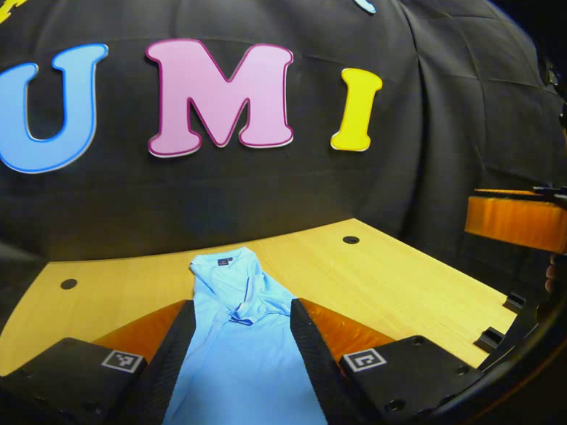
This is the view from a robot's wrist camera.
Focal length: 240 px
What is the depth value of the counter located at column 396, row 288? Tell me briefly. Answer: Maybe 0.499 metres.
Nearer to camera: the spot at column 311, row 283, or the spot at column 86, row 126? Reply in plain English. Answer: The spot at column 86, row 126, by the look of it.
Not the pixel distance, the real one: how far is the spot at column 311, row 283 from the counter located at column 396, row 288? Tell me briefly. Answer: Somewhere around 0.217 metres.
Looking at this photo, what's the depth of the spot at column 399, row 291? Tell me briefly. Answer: Estimated at 0.489 metres.
